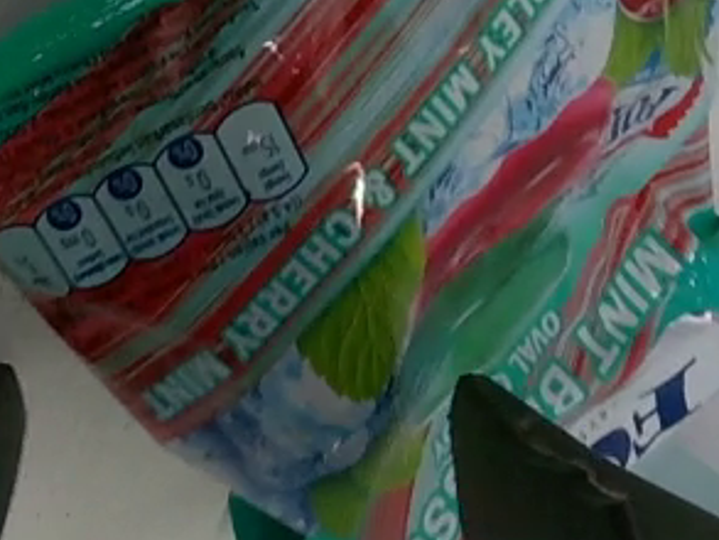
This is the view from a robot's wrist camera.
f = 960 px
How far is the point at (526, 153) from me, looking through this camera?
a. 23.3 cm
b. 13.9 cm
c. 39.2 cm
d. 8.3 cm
b. 13.9 cm
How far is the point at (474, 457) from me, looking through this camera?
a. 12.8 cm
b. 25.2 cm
a. 12.8 cm
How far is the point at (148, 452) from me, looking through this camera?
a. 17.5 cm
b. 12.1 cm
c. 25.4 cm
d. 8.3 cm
a. 17.5 cm
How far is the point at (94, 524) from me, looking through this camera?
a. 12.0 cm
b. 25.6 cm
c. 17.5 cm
c. 17.5 cm
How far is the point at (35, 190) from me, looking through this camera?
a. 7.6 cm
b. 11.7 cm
b. 11.7 cm
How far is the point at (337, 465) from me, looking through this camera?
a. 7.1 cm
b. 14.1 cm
b. 14.1 cm
